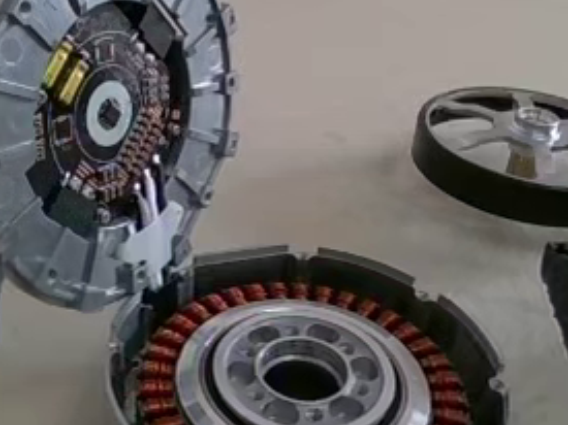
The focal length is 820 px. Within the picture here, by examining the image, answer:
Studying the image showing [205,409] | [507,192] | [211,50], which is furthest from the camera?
[507,192]

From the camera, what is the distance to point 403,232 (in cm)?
29.5

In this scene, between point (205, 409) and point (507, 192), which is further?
point (507, 192)

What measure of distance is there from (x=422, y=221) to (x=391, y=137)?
2.49 inches

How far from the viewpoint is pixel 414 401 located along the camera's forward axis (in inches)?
7.41

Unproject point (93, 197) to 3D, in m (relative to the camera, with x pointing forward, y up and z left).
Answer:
(0.185, 0.004, 0.044)

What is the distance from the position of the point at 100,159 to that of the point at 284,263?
0.209 feet

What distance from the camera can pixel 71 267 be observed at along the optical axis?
176mm

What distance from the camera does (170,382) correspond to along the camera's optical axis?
18.6 cm

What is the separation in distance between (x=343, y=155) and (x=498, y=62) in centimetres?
14.0

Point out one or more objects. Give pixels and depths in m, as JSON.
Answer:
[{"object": "lid", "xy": [98, 122], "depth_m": 0.183}, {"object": "silver hub", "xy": [302, 390], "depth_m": 0.197}]

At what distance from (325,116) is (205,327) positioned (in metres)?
0.179

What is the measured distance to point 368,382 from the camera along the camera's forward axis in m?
0.191

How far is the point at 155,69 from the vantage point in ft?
0.653

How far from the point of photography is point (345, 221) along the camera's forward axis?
0.296 m

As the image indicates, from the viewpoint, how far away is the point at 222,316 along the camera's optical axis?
20.5 cm

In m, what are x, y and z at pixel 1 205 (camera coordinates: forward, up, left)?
(0.153, 0.001, 0.055)

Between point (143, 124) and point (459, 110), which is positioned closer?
point (143, 124)
